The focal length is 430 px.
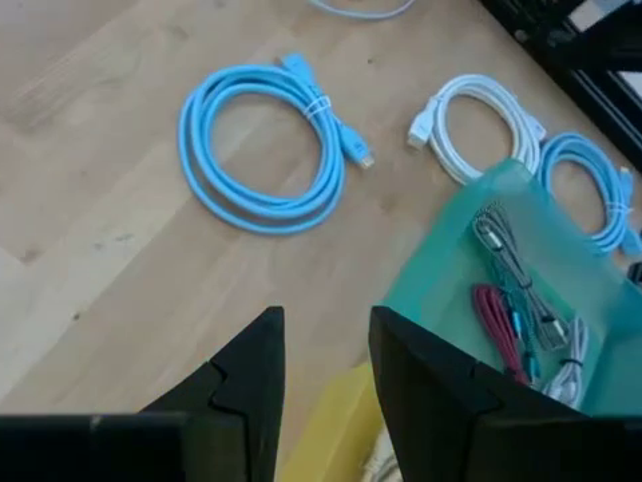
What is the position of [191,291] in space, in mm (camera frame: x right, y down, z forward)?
(-95, 37, 312)

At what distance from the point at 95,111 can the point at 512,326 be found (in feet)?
1.310

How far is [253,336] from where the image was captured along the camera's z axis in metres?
0.086

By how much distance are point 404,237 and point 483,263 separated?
0.297 feet

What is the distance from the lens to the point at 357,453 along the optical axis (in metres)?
0.340

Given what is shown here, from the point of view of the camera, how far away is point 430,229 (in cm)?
42.0

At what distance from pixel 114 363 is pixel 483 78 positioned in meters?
0.447

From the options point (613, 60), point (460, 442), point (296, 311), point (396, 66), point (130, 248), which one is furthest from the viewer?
point (613, 60)

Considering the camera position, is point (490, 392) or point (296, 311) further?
point (296, 311)

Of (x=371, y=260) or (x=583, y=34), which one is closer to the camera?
(x=371, y=260)

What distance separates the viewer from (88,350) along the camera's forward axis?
0.275 m

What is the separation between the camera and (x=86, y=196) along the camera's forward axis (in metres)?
0.294

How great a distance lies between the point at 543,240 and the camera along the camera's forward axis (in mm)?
462

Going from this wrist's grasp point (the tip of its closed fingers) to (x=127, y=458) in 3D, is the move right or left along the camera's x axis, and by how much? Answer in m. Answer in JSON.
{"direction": "left", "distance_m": 0.017}

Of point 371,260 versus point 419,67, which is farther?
point 419,67

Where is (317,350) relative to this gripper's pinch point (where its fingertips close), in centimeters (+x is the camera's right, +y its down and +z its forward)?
(-0.4, 6.7, 23.5)

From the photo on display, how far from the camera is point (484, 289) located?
1.359 feet

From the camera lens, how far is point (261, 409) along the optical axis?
0.069m

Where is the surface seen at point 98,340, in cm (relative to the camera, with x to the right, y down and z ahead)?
(-15.0, 6.7, 27.8)

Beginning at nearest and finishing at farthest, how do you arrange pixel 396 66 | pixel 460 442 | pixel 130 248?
1. pixel 460 442
2. pixel 130 248
3. pixel 396 66

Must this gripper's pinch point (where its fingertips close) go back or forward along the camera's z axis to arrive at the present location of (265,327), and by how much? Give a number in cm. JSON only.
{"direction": "back", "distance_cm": 1.9}

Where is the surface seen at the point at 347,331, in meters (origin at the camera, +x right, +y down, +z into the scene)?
(0.021, 0.074, 0.359)

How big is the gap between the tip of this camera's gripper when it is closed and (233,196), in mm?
237

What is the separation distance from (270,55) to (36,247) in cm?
25.0

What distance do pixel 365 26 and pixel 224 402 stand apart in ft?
1.488

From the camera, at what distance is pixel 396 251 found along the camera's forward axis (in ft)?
1.306

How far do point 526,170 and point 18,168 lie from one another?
41.8 centimetres
